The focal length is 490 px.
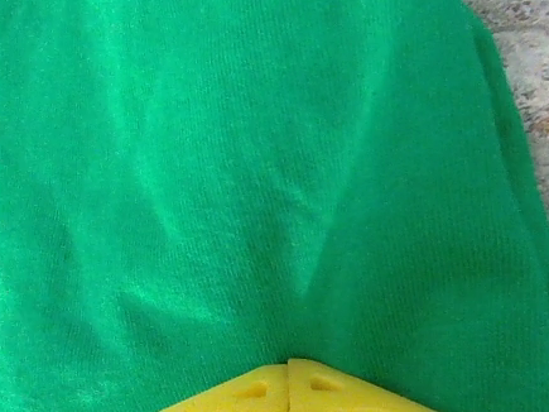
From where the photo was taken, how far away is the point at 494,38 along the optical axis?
90 mm

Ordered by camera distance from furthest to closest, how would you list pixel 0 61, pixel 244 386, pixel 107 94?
pixel 0 61
pixel 107 94
pixel 244 386

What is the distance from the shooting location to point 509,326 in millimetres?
80

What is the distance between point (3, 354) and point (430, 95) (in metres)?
0.130

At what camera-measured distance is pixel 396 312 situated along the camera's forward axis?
0.291 feet

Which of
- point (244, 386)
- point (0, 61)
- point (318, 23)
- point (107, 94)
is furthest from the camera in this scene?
point (0, 61)

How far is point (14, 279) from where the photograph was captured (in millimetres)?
139

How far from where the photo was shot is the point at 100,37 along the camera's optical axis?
13.3 cm

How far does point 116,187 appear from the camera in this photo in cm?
12.7

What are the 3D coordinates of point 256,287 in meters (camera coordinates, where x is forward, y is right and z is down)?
(0.103, -0.004, 0.017)

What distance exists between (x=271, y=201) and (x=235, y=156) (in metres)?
0.013

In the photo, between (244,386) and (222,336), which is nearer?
(244,386)

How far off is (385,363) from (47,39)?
12.9cm

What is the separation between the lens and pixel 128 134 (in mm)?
126

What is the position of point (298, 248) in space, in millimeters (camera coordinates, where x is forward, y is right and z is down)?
(101, 5, 9)

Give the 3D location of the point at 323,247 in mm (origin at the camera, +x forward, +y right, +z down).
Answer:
(99, 10, 8)

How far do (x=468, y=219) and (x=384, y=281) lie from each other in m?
0.019

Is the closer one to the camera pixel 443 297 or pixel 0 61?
pixel 443 297

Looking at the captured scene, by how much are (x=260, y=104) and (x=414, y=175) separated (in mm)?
37

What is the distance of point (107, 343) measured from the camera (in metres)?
0.120

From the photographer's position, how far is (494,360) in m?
0.080

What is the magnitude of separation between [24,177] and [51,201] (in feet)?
0.044
